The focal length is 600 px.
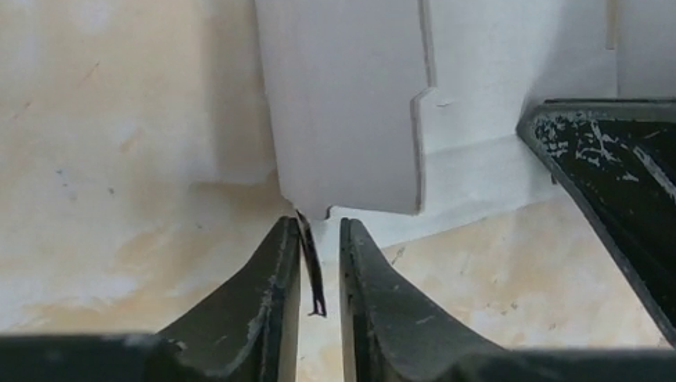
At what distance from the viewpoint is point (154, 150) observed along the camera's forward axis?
140mm

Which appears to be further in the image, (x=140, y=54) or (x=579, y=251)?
(x=579, y=251)

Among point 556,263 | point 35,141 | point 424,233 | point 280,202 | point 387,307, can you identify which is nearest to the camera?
point 387,307

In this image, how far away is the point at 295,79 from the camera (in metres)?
0.14

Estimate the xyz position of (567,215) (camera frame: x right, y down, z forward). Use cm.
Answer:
(8.0, 0.8, 21.1)

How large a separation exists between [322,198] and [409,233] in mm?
46

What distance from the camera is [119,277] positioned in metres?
0.14

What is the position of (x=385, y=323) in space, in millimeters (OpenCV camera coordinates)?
(6, 18, 84)

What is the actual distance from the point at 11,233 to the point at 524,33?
0.15 meters

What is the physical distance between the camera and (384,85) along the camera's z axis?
0.12 metres

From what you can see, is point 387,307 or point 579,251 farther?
point 579,251

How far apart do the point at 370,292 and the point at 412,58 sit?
0.05 metres

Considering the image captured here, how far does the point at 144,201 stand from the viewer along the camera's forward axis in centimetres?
14.1

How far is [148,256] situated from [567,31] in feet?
0.47

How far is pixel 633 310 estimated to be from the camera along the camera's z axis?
23.9cm

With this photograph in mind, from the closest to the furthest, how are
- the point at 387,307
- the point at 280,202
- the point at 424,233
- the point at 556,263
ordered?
the point at 387,307 < the point at 280,202 < the point at 424,233 < the point at 556,263

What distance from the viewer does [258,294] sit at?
104mm

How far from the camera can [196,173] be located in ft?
0.48

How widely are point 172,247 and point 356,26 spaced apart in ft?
0.23

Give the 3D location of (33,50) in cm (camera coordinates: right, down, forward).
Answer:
(-6.5, -3.0, 12.3)

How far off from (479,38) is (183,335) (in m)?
0.13

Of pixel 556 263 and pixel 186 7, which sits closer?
pixel 186 7

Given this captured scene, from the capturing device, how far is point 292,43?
5.25 inches
